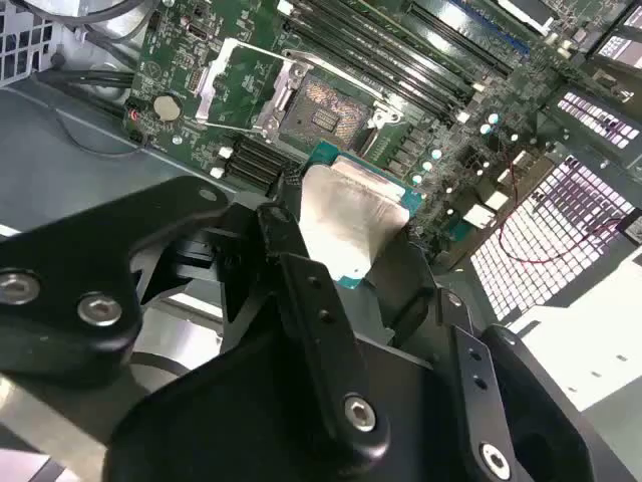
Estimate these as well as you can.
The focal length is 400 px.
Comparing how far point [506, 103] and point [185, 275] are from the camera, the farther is point [506, 103].
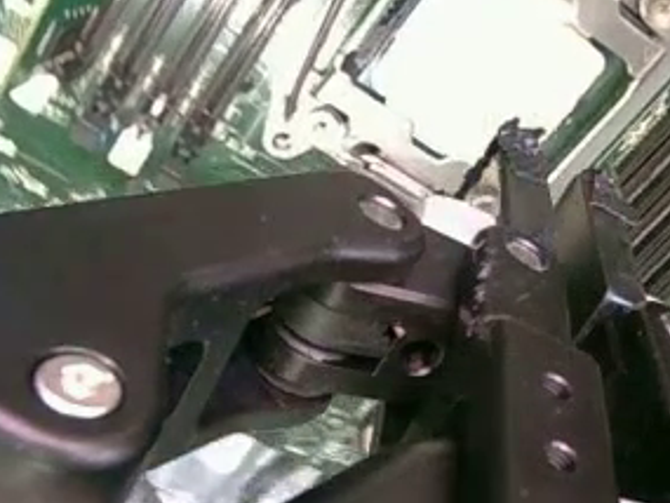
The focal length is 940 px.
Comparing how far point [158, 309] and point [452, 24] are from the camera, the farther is point [452, 24].
